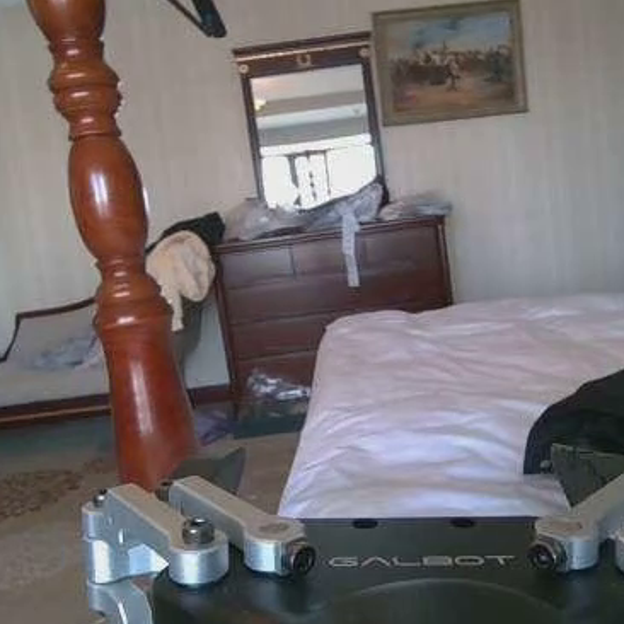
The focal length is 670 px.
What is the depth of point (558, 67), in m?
3.744
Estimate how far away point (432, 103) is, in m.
3.735
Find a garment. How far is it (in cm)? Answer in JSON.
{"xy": [181, 266], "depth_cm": 303.3}
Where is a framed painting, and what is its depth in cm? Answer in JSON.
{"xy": [450, 62], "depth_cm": 371.2}
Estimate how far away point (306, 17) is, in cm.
367.5
